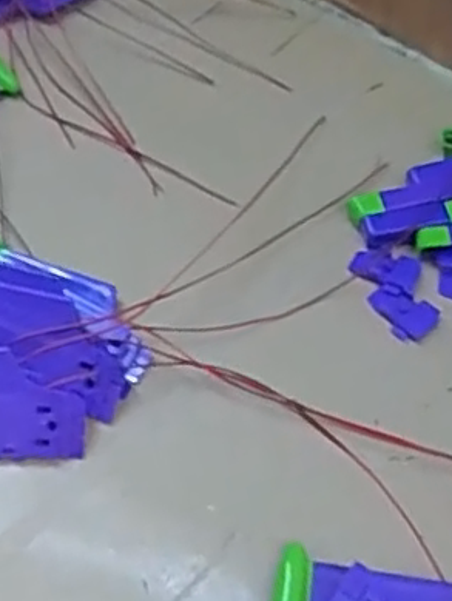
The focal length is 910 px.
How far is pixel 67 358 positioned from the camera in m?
0.325

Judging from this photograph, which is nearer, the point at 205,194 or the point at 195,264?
the point at 195,264

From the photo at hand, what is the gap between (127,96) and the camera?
41.9 centimetres

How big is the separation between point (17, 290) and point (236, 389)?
0.288 feet

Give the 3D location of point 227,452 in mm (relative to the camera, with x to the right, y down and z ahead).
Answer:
(1, 52, 317)

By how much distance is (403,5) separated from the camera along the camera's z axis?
415 millimetres

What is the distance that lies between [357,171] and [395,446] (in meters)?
0.123

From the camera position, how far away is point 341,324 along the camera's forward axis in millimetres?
343

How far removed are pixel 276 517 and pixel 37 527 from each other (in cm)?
8.0

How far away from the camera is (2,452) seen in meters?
0.320

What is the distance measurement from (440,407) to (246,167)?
0.427 feet

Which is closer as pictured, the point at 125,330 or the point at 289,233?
the point at 125,330

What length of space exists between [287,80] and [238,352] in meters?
0.147

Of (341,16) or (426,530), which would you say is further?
(341,16)

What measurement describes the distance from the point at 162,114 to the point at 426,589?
23.2 centimetres

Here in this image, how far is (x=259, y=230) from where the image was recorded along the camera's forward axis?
0.360m

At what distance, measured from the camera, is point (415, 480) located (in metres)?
0.308

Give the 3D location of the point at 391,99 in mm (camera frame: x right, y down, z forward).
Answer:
(74, -91, 406)

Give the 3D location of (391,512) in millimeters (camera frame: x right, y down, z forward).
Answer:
(54, 69, 300)

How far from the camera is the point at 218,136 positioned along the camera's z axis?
39.4cm

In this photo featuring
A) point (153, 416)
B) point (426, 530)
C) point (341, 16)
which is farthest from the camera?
point (341, 16)

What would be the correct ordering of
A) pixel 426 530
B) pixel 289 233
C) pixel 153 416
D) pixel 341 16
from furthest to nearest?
pixel 341 16, pixel 289 233, pixel 153 416, pixel 426 530

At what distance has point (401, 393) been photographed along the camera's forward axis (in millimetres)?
326
